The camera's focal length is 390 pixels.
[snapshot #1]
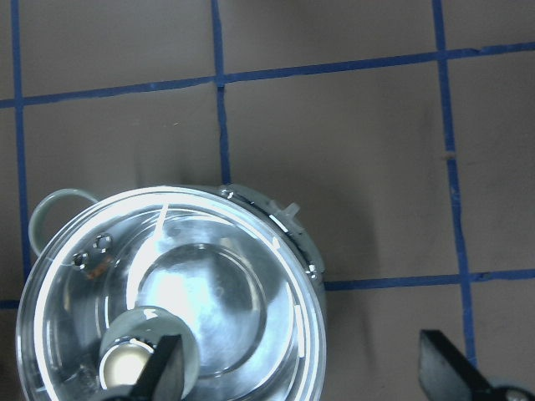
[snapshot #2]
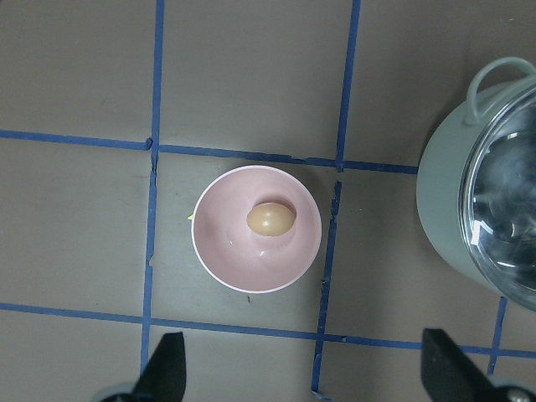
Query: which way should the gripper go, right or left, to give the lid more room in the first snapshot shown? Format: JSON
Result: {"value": "right"}
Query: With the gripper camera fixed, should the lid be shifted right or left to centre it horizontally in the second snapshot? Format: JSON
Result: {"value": "left"}
